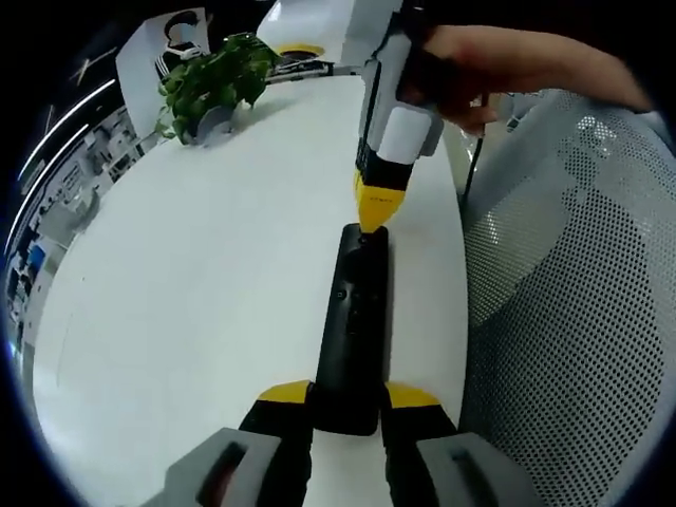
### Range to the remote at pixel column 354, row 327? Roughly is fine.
Around 5 in

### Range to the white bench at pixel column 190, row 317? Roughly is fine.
Around 6 in

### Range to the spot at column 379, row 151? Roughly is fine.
Around 4 in

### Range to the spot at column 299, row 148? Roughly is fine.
Around 12 in

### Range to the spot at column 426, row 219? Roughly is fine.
Around 8 in

